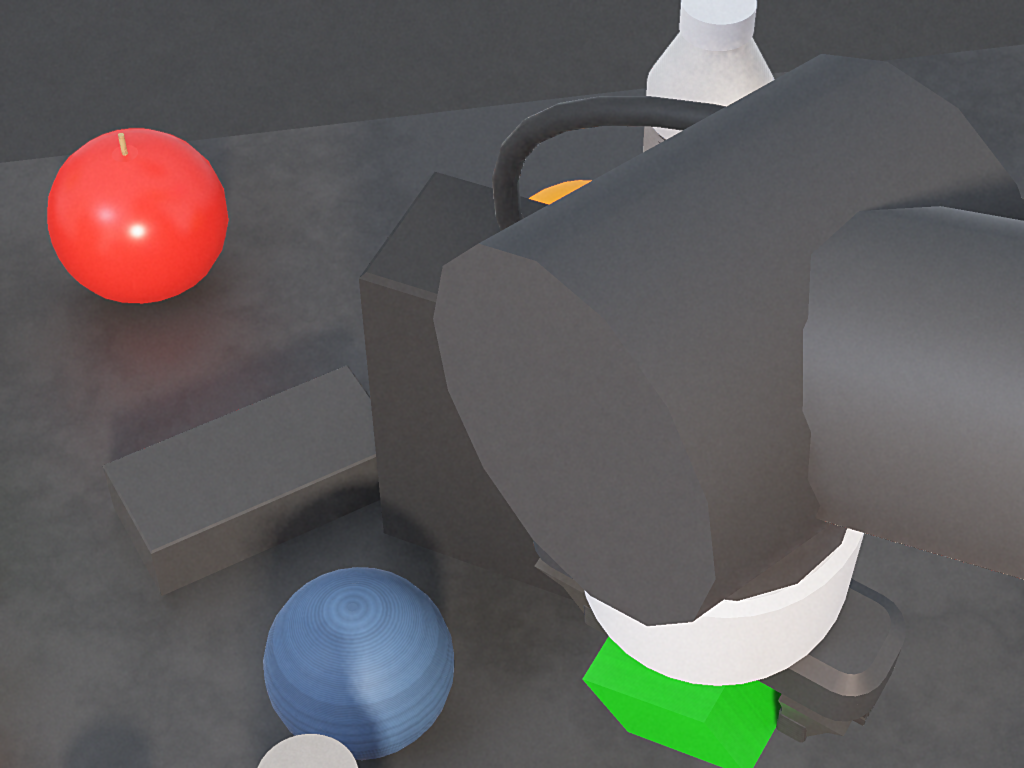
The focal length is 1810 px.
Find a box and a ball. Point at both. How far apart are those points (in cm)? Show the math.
Box: pixel (248, 479), depth ≈ 69.9 cm
Ball: pixel (359, 661), depth ≈ 60.2 cm
Difference in the image plane ≈ 7.5 cm
Depth difference = 69.9 - 60.2 = 9.7 cm
Total distance = √(difference in the image plane² + depth difference²) = √(7.5² + 9.7²) = 12.3 cm
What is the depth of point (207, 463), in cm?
70.4
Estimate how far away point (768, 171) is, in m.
0.355
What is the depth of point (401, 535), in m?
0.709
